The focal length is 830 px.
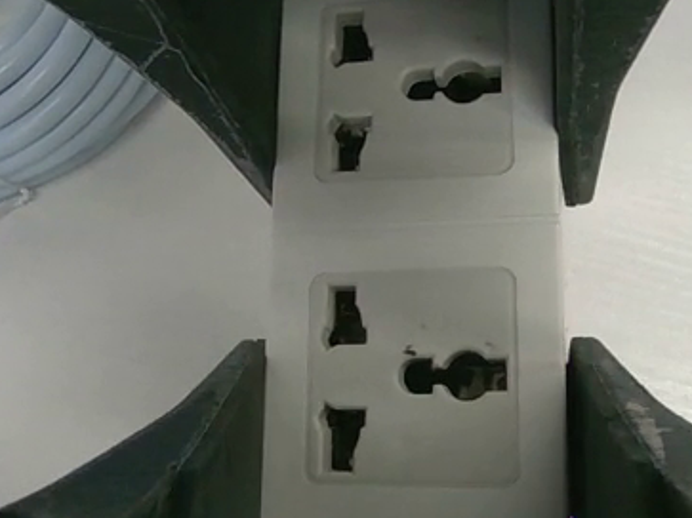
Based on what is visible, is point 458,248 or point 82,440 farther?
point 82,440

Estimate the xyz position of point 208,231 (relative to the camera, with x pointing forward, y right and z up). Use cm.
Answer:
(24.5, -3.9, 0.8)

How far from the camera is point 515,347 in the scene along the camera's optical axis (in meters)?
0.123

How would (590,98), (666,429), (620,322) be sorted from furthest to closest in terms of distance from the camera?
(620,322), (590,98), (666,429)

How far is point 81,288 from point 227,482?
0.153 metres

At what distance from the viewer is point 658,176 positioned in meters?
0.231

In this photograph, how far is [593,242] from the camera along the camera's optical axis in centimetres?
22.6

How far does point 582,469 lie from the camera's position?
0.411 ft

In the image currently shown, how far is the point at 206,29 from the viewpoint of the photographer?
0.382ft

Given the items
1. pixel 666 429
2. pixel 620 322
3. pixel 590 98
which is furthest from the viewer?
pixel 620 322

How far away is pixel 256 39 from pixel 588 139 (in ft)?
0.186

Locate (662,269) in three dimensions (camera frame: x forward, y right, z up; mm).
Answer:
(220, 88, -3)

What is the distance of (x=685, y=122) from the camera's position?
0.774ft

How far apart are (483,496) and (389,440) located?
0.016 m

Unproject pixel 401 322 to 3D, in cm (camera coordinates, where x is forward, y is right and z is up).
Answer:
(12.9, 0.9, -1.0)

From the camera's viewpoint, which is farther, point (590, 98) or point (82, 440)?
point (82, 440)

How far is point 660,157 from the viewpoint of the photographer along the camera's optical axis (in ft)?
0.765

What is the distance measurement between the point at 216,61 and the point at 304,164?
0.026 metres

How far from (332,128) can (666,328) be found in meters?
0.122

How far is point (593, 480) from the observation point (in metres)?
0.115

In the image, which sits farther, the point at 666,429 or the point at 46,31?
the point at 46,31

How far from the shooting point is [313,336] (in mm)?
132

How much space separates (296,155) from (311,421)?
0.044 m
